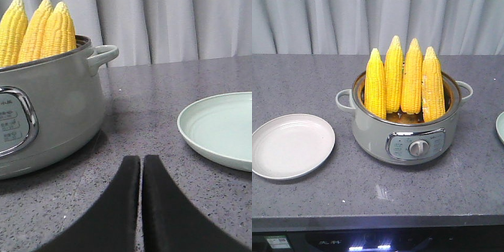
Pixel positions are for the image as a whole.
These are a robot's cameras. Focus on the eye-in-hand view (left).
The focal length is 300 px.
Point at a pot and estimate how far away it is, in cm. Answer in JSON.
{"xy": [64, 105], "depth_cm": 33.9}
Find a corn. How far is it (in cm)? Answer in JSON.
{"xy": [16, 34], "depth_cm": 45.7}
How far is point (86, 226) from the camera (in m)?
0.070
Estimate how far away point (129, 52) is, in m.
0.817
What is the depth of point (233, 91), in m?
0.556
